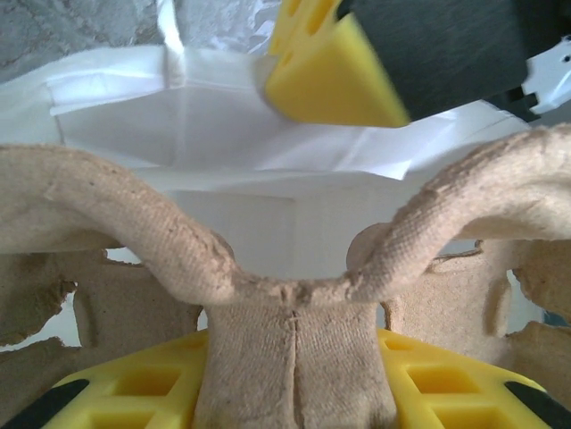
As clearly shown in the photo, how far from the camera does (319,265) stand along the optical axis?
1.272 ft

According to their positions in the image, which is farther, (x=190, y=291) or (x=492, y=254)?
(x=492, y=254)

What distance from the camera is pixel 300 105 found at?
0.338ft

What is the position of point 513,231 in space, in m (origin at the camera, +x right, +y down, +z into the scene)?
(0.052, 0.004, 0.080)

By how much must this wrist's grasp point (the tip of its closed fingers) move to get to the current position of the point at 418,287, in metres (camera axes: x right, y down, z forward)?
(0.032, -0.016, -0.003)

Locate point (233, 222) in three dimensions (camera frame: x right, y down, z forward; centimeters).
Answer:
(-6.0, 0.7, 37.1)

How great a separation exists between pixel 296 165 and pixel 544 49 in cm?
8.5

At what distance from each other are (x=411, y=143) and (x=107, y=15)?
0.377 m

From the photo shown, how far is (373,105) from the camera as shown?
9.2cm

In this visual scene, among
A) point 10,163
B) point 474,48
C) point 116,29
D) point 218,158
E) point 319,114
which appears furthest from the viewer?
point 116,29

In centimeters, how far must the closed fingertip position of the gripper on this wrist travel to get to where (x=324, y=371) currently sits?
3.8

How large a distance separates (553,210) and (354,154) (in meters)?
0.078

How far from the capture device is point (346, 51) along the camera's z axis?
80mm

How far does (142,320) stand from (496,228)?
0.089 metres

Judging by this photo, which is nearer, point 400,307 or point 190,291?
point 190,291

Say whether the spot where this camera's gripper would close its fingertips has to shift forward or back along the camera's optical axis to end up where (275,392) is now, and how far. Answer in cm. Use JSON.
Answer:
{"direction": "back", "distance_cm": 3.8}

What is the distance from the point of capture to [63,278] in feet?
0.293

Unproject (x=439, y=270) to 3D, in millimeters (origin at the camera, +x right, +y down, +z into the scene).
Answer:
(39, 14, 91)

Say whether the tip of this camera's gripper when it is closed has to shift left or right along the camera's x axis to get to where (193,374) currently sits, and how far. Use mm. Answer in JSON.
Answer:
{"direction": "left", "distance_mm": 20}

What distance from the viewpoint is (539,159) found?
2.38 inches

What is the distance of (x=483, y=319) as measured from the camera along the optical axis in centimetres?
9.8

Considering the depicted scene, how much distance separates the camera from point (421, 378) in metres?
0.070

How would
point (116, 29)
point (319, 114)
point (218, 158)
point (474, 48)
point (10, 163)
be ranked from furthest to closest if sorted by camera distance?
point (116, 29), point (218, 158), point (319, 114), point (474, 48), point (10, 163)

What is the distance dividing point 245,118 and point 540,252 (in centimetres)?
9.6

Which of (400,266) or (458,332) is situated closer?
(400,266)

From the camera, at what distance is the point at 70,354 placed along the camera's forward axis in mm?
94
